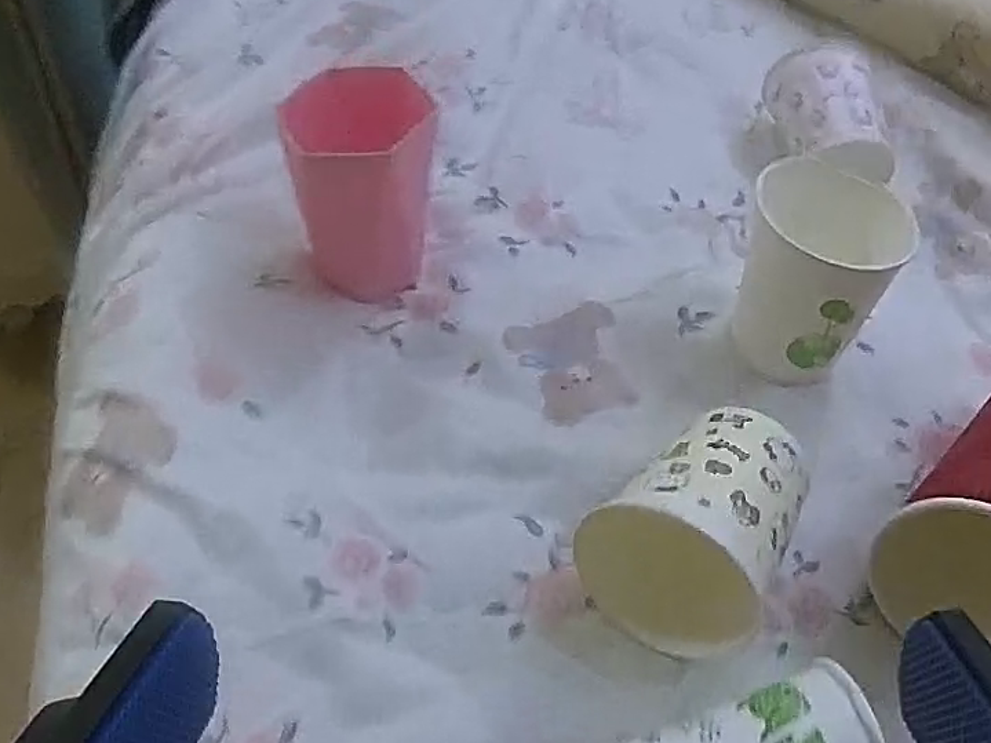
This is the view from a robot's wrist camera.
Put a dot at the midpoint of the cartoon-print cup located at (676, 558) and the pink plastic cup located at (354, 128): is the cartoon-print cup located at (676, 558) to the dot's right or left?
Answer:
right
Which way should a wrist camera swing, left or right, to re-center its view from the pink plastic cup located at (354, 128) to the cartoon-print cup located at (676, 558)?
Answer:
right
